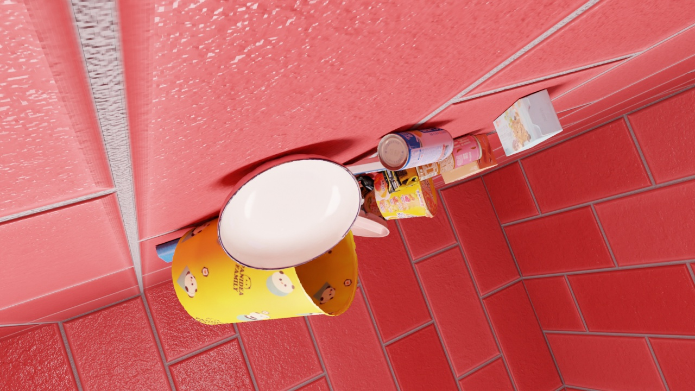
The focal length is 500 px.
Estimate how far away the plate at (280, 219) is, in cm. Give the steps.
Opposite edges: (220, 211), (360, 210)
True span: about 18.2 cm
Span in pixels = sqrt((360 - 220)^2 + (211 - 210)^2) = 140 px
Distance = focal length * true span / span in pixels = 500 * 18.2 / 140 = 65.0 cm
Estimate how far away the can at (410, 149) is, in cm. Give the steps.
Opposite edges: (377, 154), (453, 143)
True span: about 11.4 cm
Span in pixels = sqrt((453 - 377)^2 + (154 - 143)^2) = 77 px
Distance = focal length * true span / span in pixels = 500 * 11.4 / 77 = 74.0 cm
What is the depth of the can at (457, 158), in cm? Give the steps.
Opposite edges: (416, 168), (480, 145)
True span: about 14.0 cm
Span in pixels = sqrt((480 - 416)^2 + (168 - 145)^2) = 68 px
Distance = focal length * true span / span in pixels = 500 * 14.0 / 68 = 102.9 cm
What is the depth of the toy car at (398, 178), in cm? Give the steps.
Opposite edges: (385, 182), (416, 171)
True span: about 5.9 cm
Span in pixels = sqrt((416 - 385)^2 + (182 - 171)^2) = 33 px
Distance = focal length * true span / span in pixels = 500 * 5.9 / 33 = 89.4 cm
